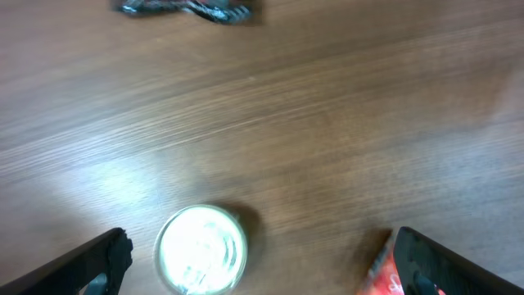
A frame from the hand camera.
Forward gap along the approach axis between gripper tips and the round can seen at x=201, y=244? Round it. approximately 0.09m
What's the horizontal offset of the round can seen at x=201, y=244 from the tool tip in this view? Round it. 0.05m to the left
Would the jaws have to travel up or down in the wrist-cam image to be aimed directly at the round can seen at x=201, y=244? down
